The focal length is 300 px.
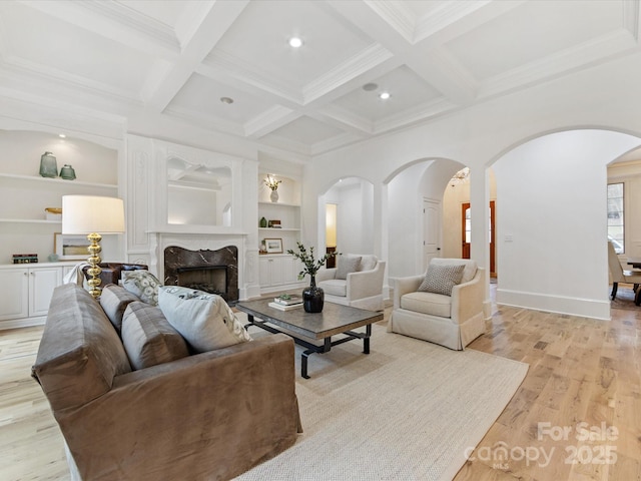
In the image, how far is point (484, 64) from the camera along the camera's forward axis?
3406 mm

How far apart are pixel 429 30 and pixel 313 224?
4438 millimetres

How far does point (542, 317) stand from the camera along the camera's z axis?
4168 millimetres

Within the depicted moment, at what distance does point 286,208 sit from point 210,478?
240 inches

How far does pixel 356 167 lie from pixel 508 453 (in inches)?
195

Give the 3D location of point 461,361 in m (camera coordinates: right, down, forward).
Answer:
(1.29, 1.10, 2.71)

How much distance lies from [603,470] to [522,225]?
4.05m

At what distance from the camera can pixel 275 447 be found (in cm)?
156

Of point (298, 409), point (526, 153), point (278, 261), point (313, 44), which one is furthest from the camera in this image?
point (278, 261)

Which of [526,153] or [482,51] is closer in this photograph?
[482,51]

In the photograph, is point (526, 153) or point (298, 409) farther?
point (526, 153)

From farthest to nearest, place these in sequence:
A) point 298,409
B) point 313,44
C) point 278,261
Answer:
point 278,261
point 313,44
point 298,409

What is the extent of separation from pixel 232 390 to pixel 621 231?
9.04 meters

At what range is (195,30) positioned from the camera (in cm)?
268

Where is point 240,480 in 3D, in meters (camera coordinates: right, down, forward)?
(-0.37, 1.12, 1.39)

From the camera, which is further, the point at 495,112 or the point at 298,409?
the point at 495,112

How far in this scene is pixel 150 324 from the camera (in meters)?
1.43

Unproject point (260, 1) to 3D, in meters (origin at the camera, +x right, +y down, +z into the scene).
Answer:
(-0.50, -2.00, 2.48)

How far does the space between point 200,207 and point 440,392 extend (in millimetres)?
4547

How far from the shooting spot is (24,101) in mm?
3738

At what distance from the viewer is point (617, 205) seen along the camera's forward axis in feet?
22.2

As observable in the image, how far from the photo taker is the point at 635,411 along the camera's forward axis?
1.94 meters

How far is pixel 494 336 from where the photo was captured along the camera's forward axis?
339cm
